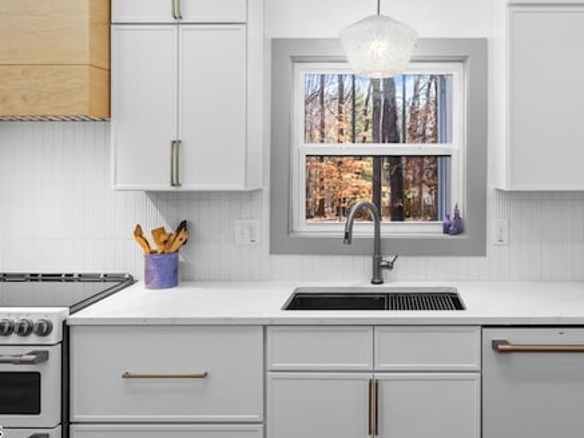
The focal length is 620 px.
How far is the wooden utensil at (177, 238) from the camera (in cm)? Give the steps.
Endpoints: (185, 227), (175, 252)
True size ~ 11.1 cm
Apparent size = sqrt((185 - 175)**2 + (252 - 227)**2) = 27 px
Depth = focal length * true size / apparent size = 620 * 11.1 / 27 = 254.9 cm
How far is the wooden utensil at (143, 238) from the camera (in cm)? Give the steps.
Endpoints: (134, 225), (150, 253)
True size ~ 13.3 cm
Apparent size = sqrt((150 - 134)**2 + (253 - 225)**2) = 32 px
Depth = focal length * true size / apparent size = 620 * 13.3 / 32 = 257.7 cm
